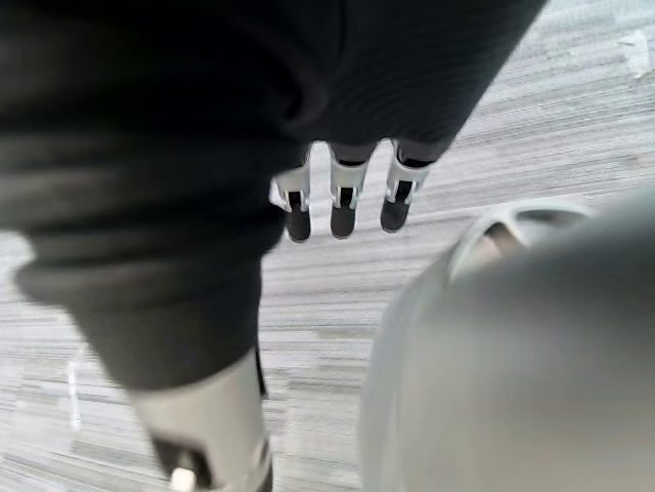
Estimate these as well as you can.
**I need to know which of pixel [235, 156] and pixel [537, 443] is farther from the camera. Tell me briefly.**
Probably pixel [537, 443].

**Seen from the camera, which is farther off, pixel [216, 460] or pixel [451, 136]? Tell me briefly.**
The farther one is pixel [451, 136].

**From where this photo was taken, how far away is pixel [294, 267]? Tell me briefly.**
It's 62.4 centimetres away.

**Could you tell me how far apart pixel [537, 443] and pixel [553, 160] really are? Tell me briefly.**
Close to 51.9 centimetres.

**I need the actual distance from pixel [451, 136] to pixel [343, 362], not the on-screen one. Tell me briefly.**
Roughly 49.7 centimetres in a straight line.

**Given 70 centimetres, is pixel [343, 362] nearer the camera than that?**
yes

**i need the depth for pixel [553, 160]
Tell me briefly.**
Roughly 49.9 centimetres from the viewpoint.

